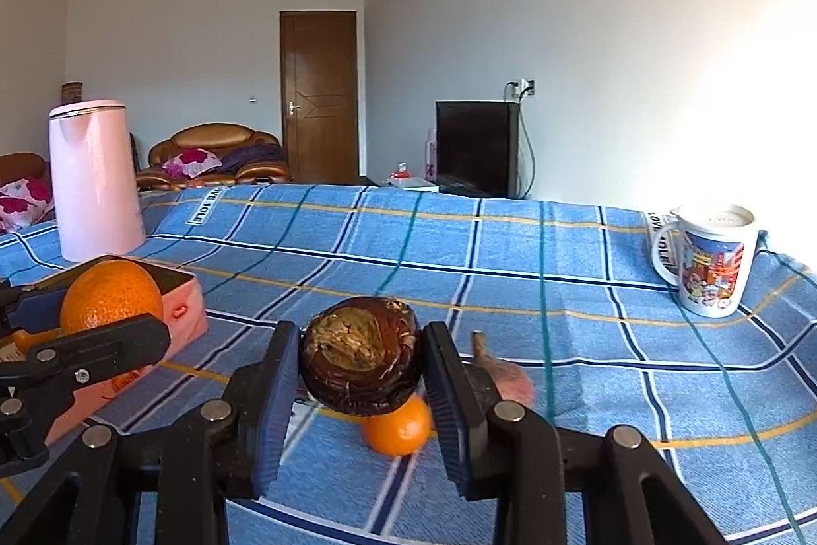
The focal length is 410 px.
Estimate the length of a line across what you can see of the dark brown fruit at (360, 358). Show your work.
Real span ≈ 3.5 cm
Edges: (360, 296), (360, 415)
Span in the image = 415 − 296 = 119 px
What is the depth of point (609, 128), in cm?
120.0
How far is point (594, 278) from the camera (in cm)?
37.7
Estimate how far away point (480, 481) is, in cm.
6.4
